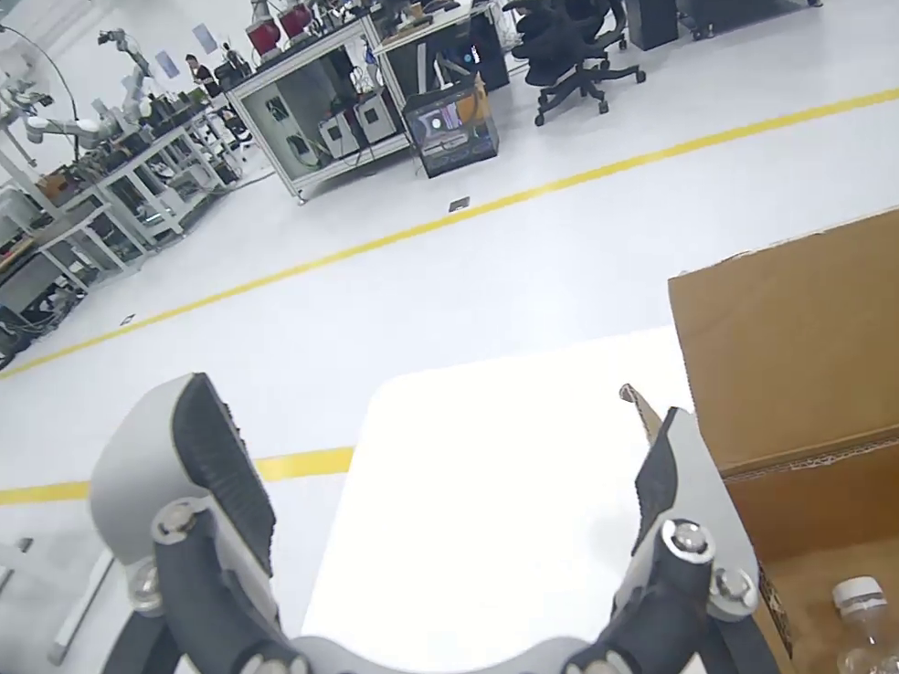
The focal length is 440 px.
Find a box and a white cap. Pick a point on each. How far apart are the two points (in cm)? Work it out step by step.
Box: pixel (864, 365), depth ≈ 22.6 cm
White cap: pixel (861, 586), depth ≈ 27.9 cm
Gap in the image plane ≈ 16.0 cm
Depth gap = 27.9 - 22.6 = 5.3 cm
Distance = √(gap in the image plane² + depth gap²) = √(16.0² + 5.3²) = 16.9 cm
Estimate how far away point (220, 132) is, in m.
5.093
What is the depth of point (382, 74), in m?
2.652
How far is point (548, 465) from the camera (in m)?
0.487
